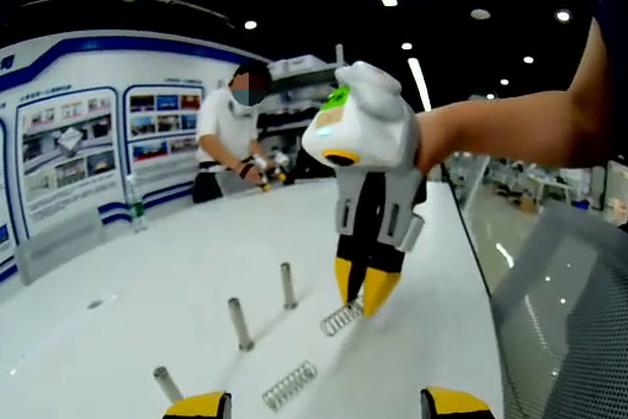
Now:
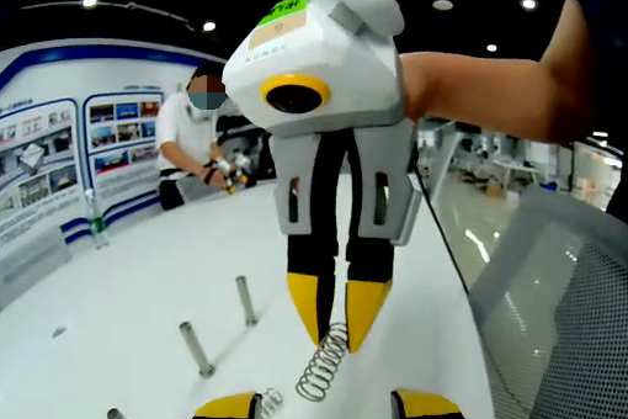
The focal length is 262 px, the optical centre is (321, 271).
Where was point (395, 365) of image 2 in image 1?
[419, 351]
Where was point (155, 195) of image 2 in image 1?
[192, 185]
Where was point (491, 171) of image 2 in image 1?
[525, 186]
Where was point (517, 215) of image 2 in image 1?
[537, 229]
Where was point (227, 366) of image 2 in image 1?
[265, 343]
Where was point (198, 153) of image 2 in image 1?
[238, 148]
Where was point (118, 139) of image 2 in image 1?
[158, 130]
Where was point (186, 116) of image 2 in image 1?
[228, 112]
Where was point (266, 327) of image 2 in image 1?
[305, 309]
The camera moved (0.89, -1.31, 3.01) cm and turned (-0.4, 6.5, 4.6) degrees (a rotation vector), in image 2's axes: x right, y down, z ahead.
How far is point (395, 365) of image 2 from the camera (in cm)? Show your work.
Match in image 1: (419, 351)
Lens distortion: too large to triangulate
Depth: about 21.4 cm
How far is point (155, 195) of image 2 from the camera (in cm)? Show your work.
Match in image 1: (192, 185)
Lens distortion: too large to triangulate
Depth: about 198.9 cm
